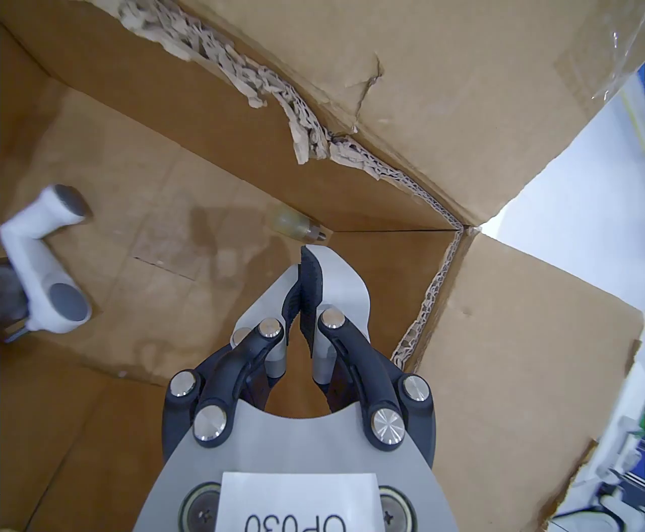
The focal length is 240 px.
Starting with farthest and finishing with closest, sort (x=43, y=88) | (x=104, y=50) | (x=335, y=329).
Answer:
(x=43, y=88)
(x=104, y=50)
(x=335, y=329)

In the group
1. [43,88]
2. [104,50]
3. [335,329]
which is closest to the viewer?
[335,329]

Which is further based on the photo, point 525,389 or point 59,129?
point 59,129

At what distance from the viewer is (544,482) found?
11.9cm

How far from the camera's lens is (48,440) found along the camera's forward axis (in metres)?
0.146

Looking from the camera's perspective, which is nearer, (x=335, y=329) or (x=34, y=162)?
(x=335, y=329)

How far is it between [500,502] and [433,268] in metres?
0.140

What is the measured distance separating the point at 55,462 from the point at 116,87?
24.3 cm

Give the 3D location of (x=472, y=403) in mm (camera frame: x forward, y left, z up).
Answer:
(127, -95, -78)

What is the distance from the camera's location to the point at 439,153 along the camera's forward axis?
10.1 cm

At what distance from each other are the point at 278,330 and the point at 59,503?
16.6cm

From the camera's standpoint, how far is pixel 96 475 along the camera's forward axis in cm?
14.1

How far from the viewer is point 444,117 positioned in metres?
0.093

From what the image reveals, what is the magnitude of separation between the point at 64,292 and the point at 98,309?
32 mm

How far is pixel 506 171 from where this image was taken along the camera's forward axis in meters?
0.105

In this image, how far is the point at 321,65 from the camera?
8.3cm

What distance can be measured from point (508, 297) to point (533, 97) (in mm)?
99

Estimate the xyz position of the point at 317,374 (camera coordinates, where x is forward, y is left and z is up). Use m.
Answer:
(0.099, -0.005, -0.046)

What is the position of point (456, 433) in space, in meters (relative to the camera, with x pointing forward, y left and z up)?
(0.127, -0.085, -0.095)

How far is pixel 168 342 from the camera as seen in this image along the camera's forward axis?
0.235 metres

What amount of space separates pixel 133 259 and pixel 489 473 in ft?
0.984

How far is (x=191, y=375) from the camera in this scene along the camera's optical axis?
7.3cm
